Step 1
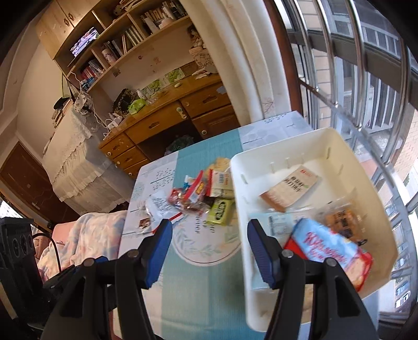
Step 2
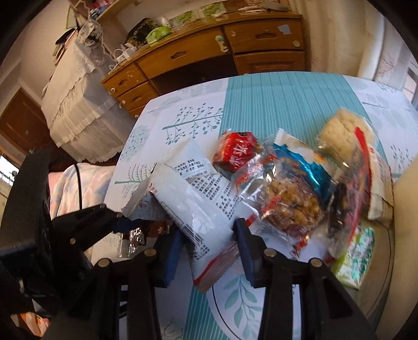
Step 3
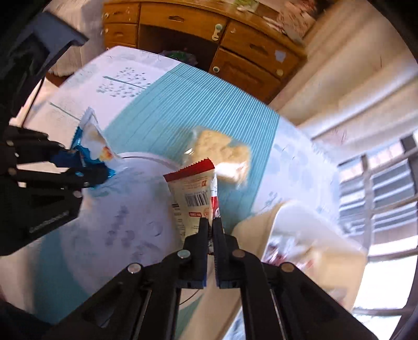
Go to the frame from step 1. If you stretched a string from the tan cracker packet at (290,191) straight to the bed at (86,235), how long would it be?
Roughly 114.9 cm.
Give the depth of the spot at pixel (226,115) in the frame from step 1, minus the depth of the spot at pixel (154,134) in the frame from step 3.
75.0 cm.
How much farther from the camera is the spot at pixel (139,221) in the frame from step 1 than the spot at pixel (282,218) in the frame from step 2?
35.3 cm.
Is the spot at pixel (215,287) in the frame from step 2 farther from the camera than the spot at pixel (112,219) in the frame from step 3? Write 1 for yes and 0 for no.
0
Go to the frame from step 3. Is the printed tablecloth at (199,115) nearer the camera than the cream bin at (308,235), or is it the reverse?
The cream bin.
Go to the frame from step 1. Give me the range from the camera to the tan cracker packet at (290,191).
Roughly 29.0 cm.
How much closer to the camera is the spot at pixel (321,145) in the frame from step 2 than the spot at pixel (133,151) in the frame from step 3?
6.2 cm.
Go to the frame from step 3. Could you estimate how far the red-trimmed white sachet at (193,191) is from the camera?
Roughly 13.8 cm.
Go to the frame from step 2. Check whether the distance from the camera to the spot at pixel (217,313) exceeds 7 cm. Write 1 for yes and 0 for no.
1
